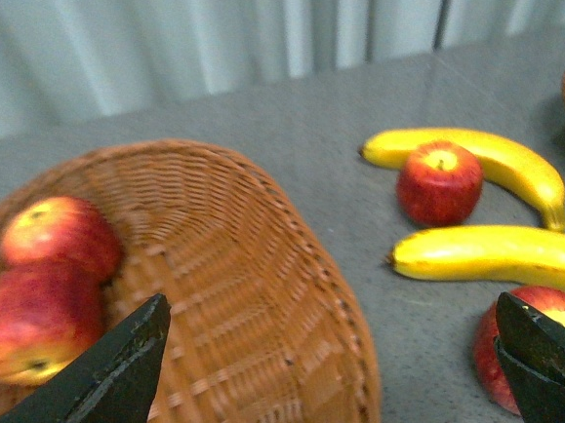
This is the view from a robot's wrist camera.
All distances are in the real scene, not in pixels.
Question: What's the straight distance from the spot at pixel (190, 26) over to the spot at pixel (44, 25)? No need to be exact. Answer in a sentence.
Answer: Measured point to point, the spot at pixel (190, 26) and the spot at pixel (44, 25) are 0.17 m apart.

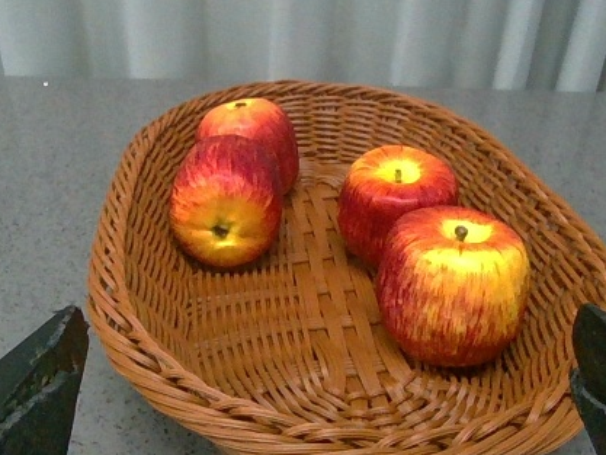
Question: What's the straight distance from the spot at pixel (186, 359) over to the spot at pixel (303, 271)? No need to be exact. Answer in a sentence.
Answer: Measured point to point, the spot at pixel (186, 359) and the spot at pixel (303, 271) are 0.10 m apart.

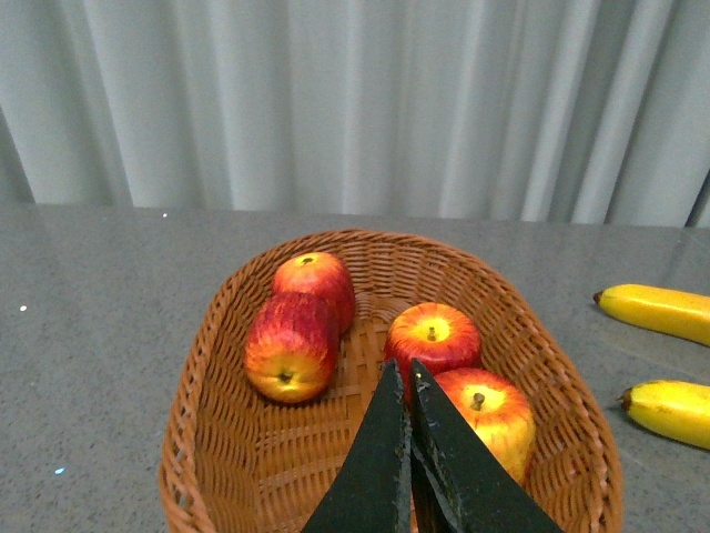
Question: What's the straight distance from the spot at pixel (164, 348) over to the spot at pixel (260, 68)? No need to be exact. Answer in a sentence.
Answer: Measured point to point, the spot at pixel (164, 348) and the spot at pixel (260, 68) are 0.38 m apart.

